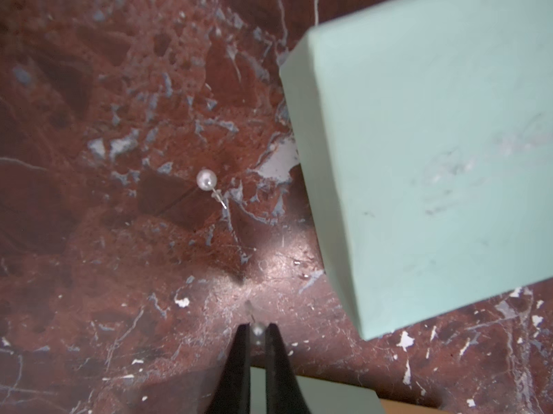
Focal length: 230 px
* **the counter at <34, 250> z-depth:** 3.6 inches
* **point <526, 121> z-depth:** 2.7 inches
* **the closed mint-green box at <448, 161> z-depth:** 2.7 inches
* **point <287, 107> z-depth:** 3.5 inches
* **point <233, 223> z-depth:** 4.0 inches
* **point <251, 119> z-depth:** 3.5 inches
